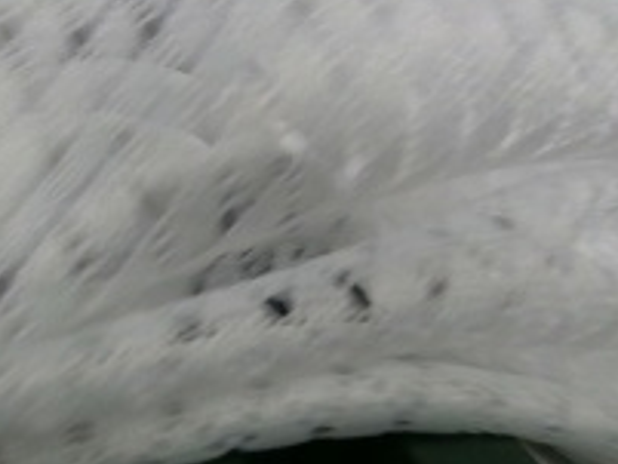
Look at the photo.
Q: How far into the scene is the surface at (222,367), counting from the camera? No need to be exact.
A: 7 cm
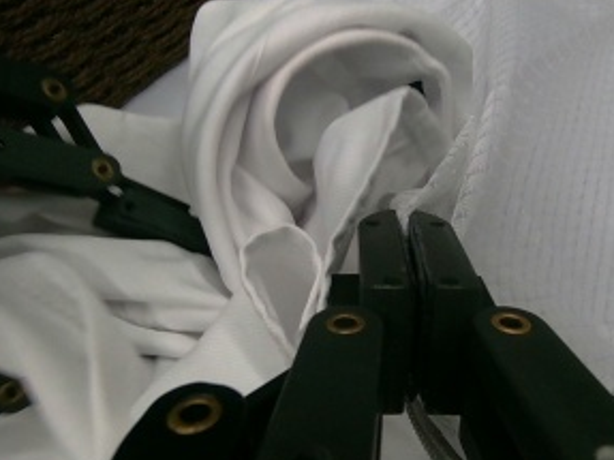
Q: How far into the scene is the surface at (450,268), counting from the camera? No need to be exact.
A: 8 cm
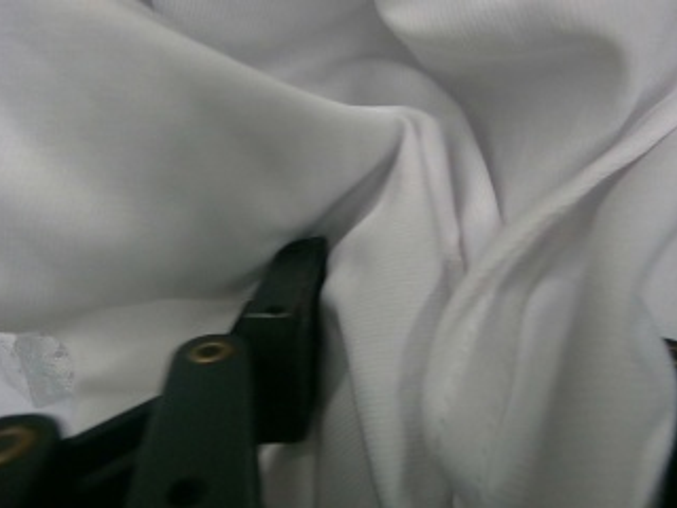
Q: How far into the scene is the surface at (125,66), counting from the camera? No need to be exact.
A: 9 cm
